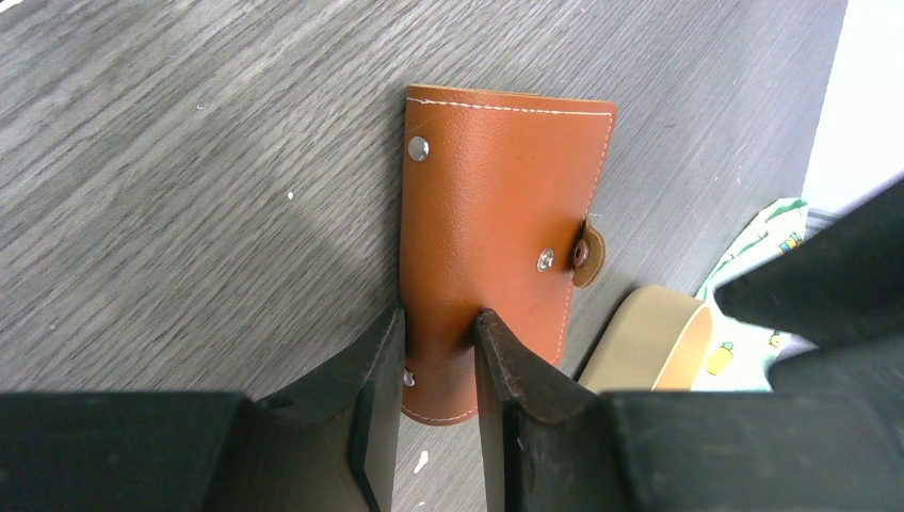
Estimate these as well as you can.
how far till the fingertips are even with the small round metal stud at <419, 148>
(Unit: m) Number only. 0.019
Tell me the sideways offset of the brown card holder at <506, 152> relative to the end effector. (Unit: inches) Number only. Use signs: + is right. 0.8
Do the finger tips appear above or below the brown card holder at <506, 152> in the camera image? below
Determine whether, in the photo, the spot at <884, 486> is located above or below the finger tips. below
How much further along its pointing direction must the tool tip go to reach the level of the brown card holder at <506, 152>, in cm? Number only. 2.1
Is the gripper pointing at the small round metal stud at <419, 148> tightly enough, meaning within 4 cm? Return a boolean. false
